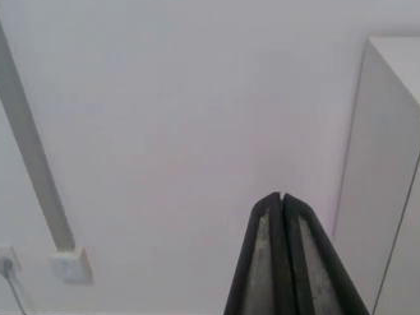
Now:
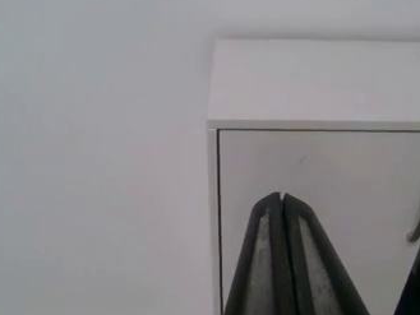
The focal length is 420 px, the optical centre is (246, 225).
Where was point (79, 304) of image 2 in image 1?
[187, 293]
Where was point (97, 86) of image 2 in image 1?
[243, 83]
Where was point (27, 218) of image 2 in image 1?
[153, 210]
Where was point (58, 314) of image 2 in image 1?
[164, 303]
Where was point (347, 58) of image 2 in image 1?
out of view
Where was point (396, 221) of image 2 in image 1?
out of view
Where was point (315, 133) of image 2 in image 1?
out of view
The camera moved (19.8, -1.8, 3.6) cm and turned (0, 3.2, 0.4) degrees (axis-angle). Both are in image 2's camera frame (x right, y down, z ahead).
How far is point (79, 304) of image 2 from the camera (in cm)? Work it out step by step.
In image 1: (187, 293)
Lens distortion: small
With the camera's turn undone = (187, 293) rotated by (0, -3.2, -0.4) degrees = (163, 294)
Disparity in x = 163 - 79 = 84 px
Pixels from centre = 163 - 246 = -83 px
Depth = (focal length * move right - pixels from centre * move ahead) / disparity = (420 * 19.8 - (-83) * 3.6) / 84 = (8316 - (-298.8)) / 84 = 8614.8 / 84 = 102.6 cm
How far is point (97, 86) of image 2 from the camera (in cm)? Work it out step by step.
In image 1: (243, 83)
Lens distortion: small
With the camera's turn undone = (243, 83) rotated by (0, -3.2, -0.4) degrees = (219, 83)
Disparity in x = 219 - 97 = 122 px
Pixels from centre = 219 - 246 = -27 px
Depth = (focal length * move right - pixels from centre * move ahead) / disparity = (420 * 19.8 - (-27) * 3.6) / 122 = (8316 - (-97.2)) / 122 = 8413.2 / 122 = 69.0 cm
